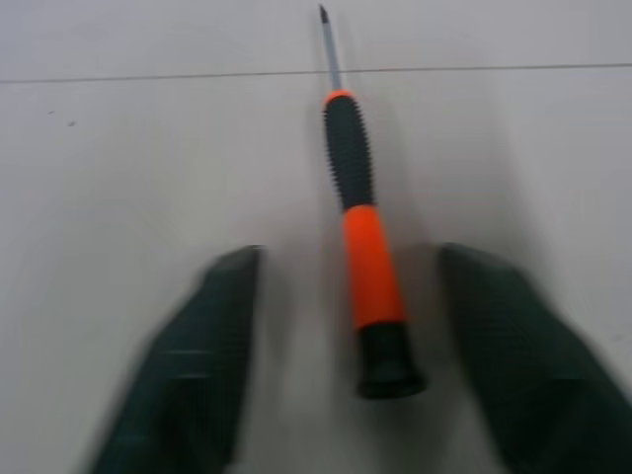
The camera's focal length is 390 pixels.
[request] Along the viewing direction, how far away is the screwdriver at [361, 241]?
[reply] 9.6 cm.
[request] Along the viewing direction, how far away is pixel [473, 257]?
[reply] 8.7 cm.
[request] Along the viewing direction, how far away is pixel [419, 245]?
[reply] 10.1 cm.
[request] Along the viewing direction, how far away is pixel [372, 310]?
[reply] 8.7 cm.
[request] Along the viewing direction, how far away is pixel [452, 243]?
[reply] 9.9 cm.
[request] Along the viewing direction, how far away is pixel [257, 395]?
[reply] 8.6 cm.
